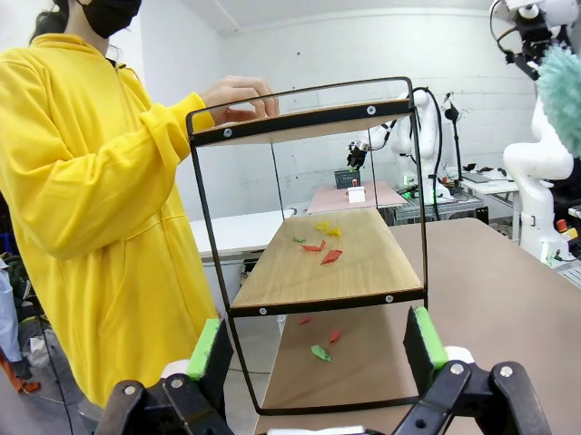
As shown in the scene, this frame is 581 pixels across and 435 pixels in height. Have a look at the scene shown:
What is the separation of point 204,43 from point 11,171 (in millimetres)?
3071

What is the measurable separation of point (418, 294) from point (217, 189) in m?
2.665

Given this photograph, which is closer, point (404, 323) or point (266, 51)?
point (404, 323)

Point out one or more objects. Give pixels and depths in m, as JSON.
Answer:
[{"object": "shelf", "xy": [318, 266], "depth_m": 0.402}]

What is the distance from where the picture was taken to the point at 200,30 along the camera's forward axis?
8.879 feet

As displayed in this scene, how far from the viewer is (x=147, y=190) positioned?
14.34 inches

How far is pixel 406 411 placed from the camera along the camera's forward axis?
33.1cm

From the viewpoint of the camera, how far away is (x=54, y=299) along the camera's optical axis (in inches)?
14.57

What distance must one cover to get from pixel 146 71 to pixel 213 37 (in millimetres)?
1690

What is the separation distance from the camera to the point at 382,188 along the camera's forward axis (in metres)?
2.336

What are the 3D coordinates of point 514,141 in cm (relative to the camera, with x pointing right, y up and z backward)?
(282.5, 102.1, -340.1)

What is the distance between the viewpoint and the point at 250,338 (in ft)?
7.043

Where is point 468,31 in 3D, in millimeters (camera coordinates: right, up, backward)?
(2209, 2374, -3164)

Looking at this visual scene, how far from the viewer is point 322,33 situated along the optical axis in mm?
3335

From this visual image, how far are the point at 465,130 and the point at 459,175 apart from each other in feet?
5.333

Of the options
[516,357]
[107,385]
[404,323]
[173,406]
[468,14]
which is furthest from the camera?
[468,14]

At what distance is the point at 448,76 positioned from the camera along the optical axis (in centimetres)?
332.7

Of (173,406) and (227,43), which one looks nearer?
(173,406)
